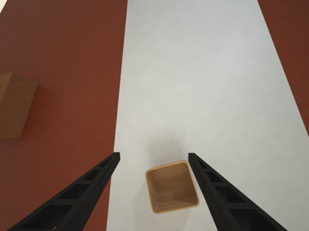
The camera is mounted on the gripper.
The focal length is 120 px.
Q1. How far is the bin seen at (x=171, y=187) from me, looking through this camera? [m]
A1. Roughly 0.325 m.

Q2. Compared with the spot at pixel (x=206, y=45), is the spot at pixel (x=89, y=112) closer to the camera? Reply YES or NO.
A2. NO.

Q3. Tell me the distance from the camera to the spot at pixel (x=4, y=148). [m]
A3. Roughly 1.771 m.

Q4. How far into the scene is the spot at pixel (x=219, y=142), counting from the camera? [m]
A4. Roughly 0.333 m.

